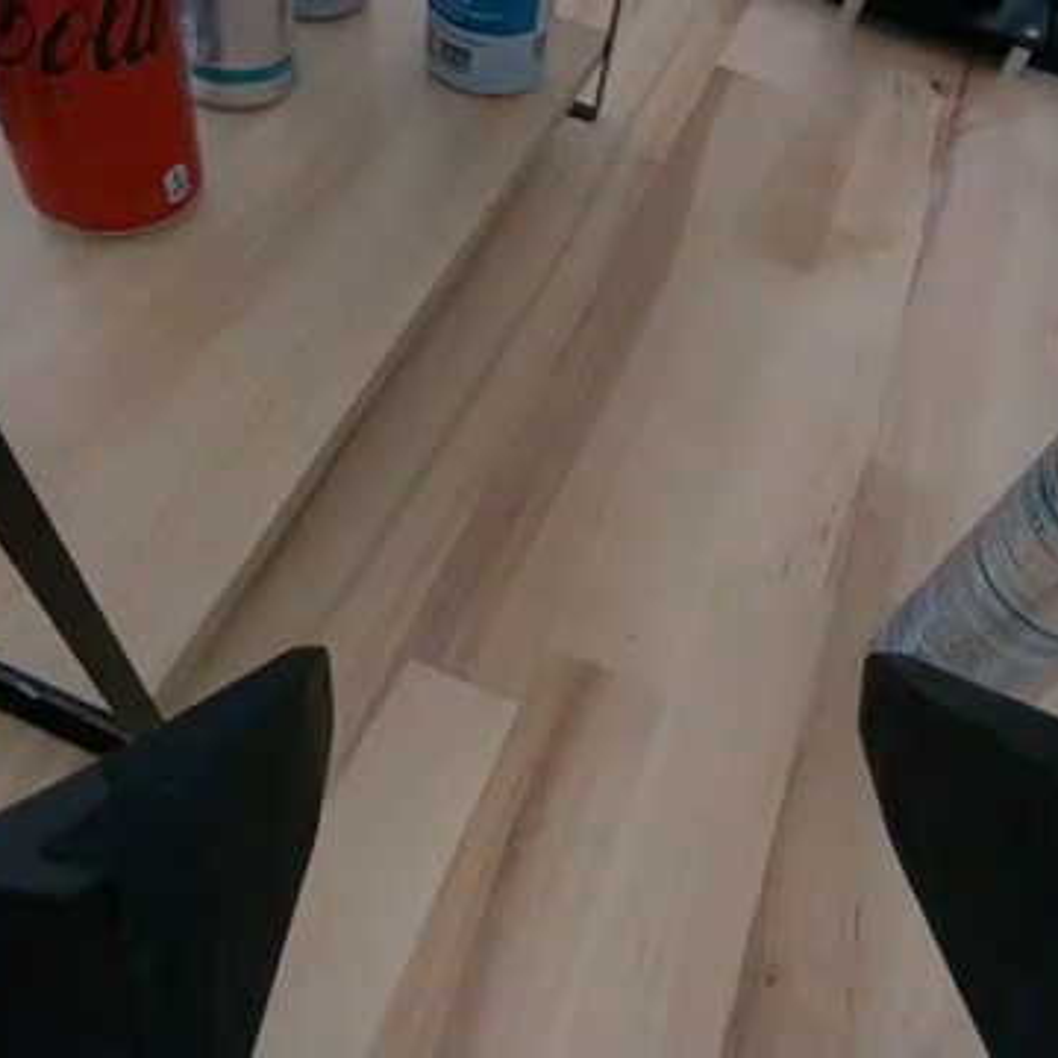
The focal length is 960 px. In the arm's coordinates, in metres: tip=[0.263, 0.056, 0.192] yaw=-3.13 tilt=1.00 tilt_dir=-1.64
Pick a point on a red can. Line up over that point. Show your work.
Red can: at (77, 57)
Going straight down, the gripper lands at: (481, 1034)
Gap right in the picture ≈ -0.146 m
Gap up in the picture ≈ 0.248 m
Picture right, in the arm's axes = (cos(yaw), sin(yaw)) = (cos(-3.13), sin(-3.13)) = (-1.000, -0.012)
Picture up, in the arm's axes = (-sin(yaw), cos(yaw)) = (0.012, -1.000)
Move = gap right × picture right + gap up × picture up = -0.146 × (-1.000, -0.012) + 0.248 × (0.012, -1.000) = (0.149, -0.246) m
Target = tip + move = (0.263, 0.056) + (0.149, -0.246) = (0.412, -0.190) m
Length of the move = √(0.149² + (-0.246)²) = 0.288 m
Lined up before the move (within 0.02 m)? 0.288 ≥ 0.02, so no
